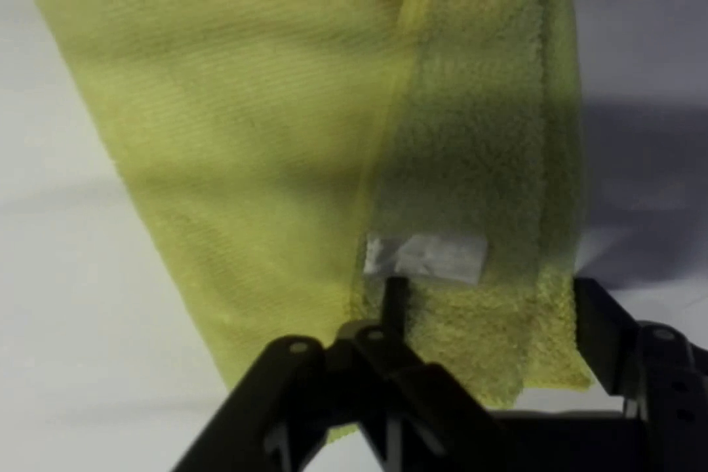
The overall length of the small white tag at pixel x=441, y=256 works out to 3.8 cm.
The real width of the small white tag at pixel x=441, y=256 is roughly 1.4 cm.
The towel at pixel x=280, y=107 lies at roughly 14.1 cm from the camera.
